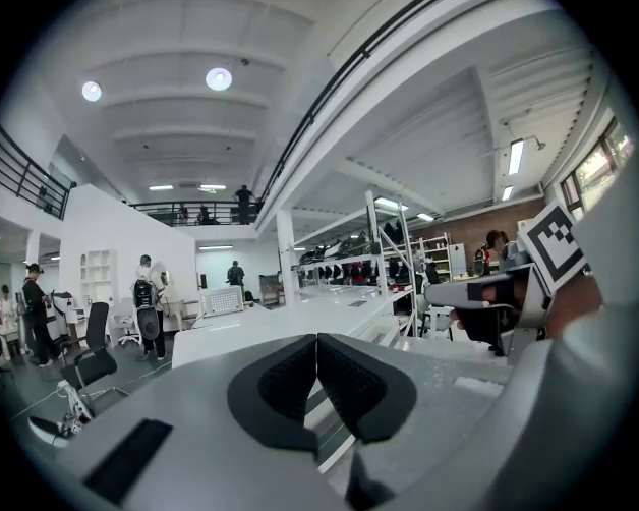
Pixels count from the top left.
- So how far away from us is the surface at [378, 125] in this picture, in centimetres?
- 118.4 centimetres
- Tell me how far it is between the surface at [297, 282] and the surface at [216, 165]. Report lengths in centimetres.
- 551.9 centimetres
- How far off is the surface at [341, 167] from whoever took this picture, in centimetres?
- 200.3 centimetres
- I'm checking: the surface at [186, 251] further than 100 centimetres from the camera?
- yes
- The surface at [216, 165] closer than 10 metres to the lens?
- yes
